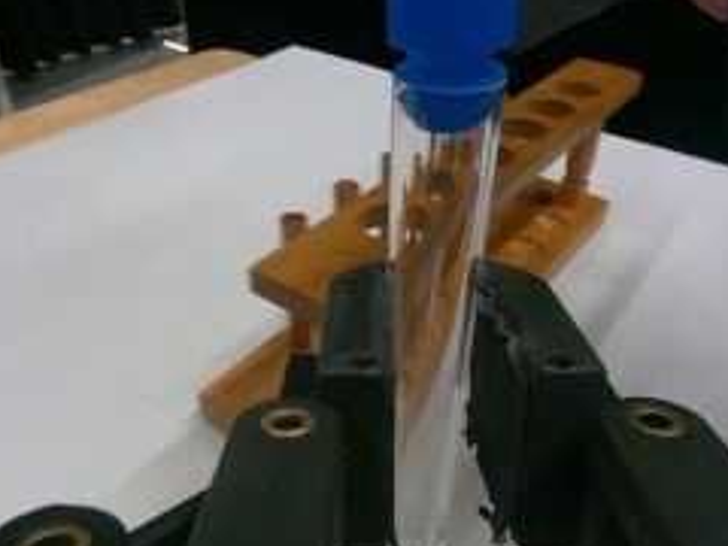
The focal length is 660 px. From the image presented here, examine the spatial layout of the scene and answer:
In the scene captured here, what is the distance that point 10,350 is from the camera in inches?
10.81

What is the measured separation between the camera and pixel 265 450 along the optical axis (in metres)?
0.067

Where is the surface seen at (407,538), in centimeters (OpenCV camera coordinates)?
(0.7, 4.5, 10.9)

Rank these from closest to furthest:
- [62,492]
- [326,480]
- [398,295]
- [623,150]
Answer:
[326,480] < [398,295] < [62,492] < [623,150]

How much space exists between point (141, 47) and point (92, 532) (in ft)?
8.623

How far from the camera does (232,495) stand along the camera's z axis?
6.1cm

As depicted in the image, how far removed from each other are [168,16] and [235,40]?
125.8 cm

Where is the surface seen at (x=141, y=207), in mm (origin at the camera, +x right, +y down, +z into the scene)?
(-125, -36, 371)

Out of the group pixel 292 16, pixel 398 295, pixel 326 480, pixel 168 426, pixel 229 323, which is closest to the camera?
pixel 326 480

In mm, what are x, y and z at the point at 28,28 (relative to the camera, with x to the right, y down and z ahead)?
(-1056, -769, 2106)

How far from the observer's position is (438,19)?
6.5 centimetres

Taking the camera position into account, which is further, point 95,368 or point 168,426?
point 95,368

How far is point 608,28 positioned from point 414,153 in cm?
92.2

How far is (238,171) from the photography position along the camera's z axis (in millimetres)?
411

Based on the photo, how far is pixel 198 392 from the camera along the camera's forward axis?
25.9 centimetres

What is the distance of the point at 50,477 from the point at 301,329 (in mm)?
102

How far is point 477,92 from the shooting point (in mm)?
68

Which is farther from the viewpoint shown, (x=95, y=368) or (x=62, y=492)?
(x=95, y=368)

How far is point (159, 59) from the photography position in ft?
7.668

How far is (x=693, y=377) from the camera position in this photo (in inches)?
10.93

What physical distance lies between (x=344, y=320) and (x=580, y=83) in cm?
26.7

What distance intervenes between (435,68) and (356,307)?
35 mm

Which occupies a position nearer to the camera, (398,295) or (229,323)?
(398,295)
